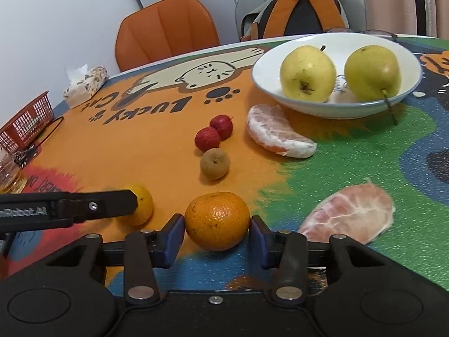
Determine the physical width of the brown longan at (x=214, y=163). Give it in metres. 0.027m
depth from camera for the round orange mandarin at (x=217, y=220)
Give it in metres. 0.131m
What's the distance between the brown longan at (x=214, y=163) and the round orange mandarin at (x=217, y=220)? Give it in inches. 3.6in
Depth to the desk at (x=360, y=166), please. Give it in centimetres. 18.5cm
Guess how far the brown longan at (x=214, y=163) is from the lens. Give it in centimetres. 21.8cm
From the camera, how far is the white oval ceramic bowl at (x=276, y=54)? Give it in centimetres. 31.9cm
